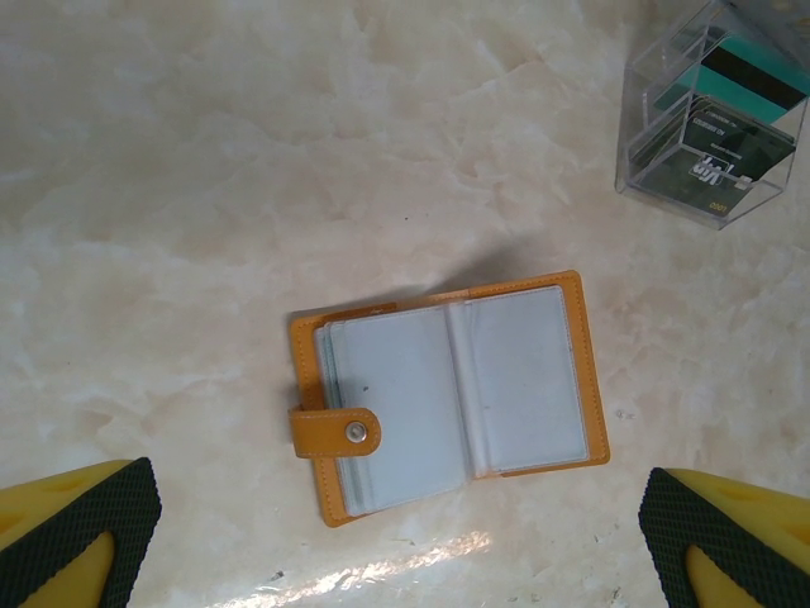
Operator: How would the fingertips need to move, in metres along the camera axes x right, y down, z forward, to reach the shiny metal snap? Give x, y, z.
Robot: [-0.019, 0.020, 0.129]
